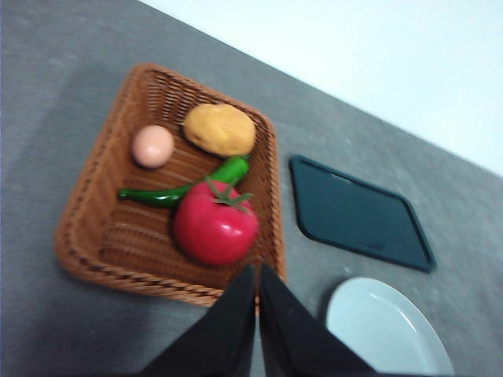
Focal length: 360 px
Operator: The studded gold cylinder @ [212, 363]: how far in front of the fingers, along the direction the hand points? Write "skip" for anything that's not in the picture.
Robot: skip
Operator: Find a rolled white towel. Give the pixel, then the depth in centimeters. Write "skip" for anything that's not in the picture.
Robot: skip
Operator: how far do the fingers have to go forward to get to the basket @ [95, 236]
Write "skip" for anything that's not in the picture.
Robot: 16.8 cm.
